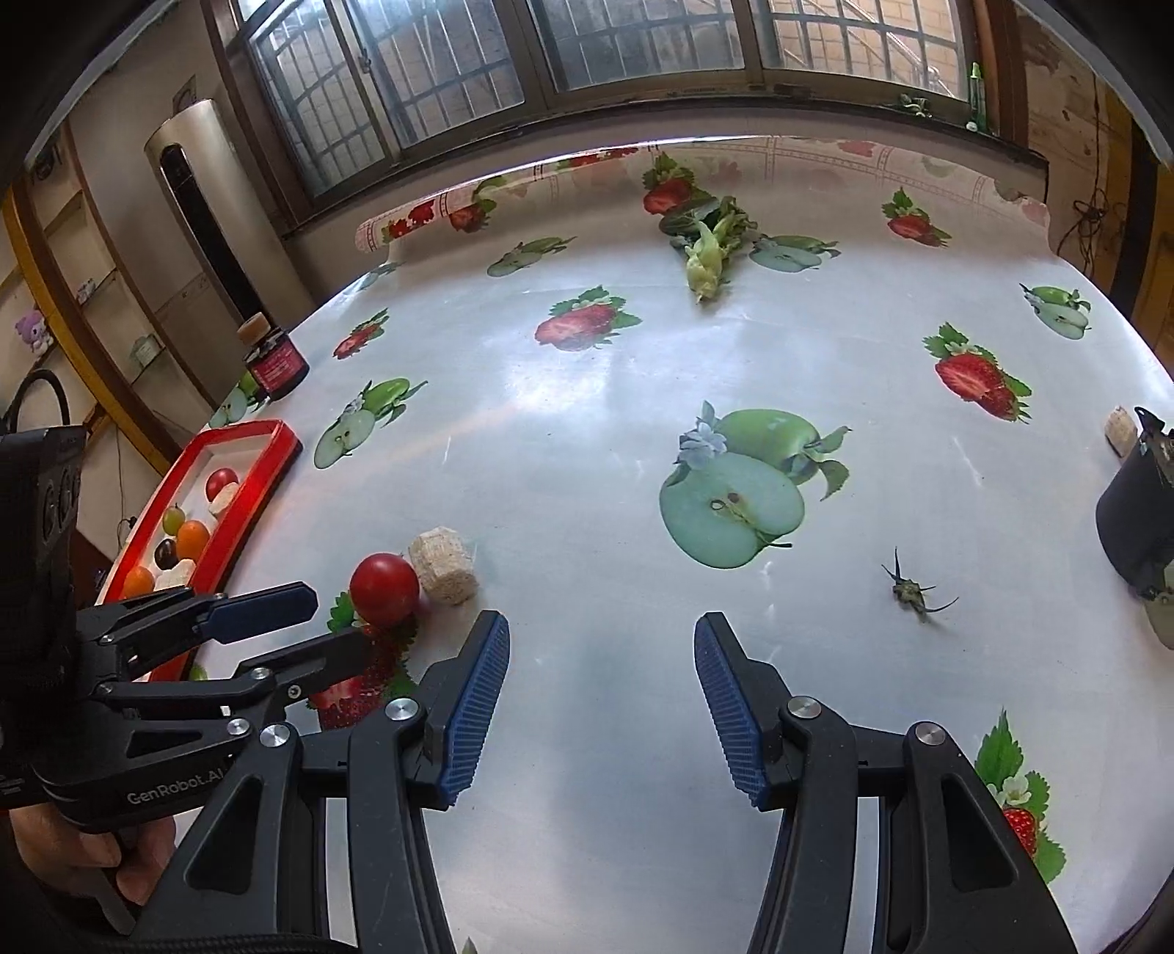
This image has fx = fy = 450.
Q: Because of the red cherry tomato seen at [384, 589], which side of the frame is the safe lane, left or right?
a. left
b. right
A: b.
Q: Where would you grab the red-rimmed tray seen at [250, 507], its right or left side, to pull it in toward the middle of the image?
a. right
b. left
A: a.
